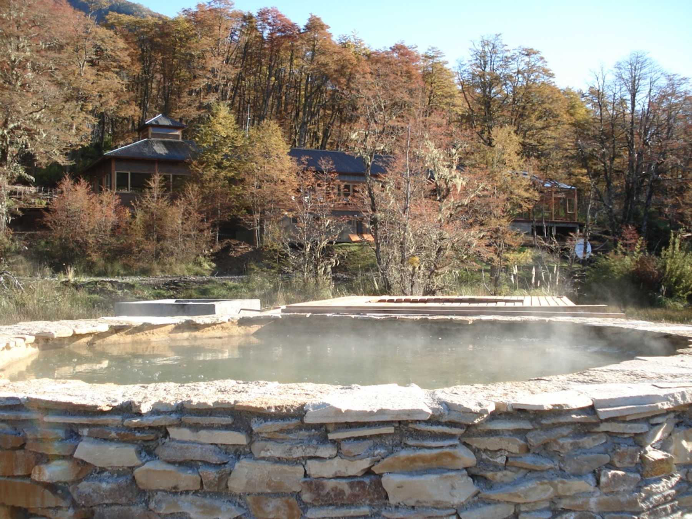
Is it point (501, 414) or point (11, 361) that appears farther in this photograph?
point (11, 361)

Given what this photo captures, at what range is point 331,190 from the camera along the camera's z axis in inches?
867

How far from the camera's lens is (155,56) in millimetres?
37438

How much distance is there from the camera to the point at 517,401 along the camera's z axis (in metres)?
2.58

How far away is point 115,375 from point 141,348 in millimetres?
1066

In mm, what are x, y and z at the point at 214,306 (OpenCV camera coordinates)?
(-1479, 529, 6789)

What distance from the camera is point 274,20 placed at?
119 feet

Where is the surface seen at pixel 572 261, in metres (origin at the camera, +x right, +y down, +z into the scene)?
(6.46, 0.06, 17.27)

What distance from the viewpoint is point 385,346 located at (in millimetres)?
5328

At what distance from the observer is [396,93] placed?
25.1m

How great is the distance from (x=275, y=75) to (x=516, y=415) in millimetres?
37188

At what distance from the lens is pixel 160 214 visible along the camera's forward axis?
21688mm

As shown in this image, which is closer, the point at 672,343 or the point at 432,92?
the point at 672,343

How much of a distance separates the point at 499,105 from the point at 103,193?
66.0 ft

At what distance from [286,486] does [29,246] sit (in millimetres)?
21721

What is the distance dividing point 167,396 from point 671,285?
477 inches

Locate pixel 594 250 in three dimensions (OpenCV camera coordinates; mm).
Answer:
(9339, -339, 22703)

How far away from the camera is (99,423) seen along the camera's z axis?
8.70ft

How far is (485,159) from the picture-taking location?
22.9m

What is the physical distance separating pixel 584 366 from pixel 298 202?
16.4 meters

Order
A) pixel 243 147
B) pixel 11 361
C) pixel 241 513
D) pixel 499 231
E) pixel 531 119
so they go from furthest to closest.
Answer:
pixel 531 119 → pixel 243 147 → pixel 499 231 → pixel 11 361 → pixel 241 513

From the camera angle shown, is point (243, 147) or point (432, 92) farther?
point (432, 92)

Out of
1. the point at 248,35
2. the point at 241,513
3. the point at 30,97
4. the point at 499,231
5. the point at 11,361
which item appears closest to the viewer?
the point at 241,513
